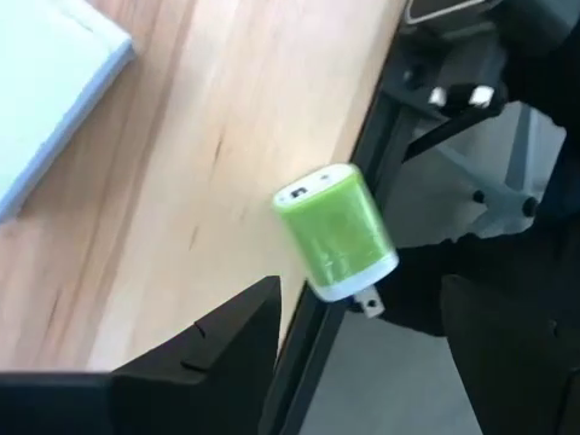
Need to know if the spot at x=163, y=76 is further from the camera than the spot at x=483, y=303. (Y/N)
Y
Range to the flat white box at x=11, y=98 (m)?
0.097 m
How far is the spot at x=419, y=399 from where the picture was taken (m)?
0.858 m
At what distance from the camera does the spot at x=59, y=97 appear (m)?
0.099 m
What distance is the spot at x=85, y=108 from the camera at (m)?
0.106 m
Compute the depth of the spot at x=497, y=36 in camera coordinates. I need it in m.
0.101 m
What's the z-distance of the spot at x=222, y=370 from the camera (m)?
0.064 m
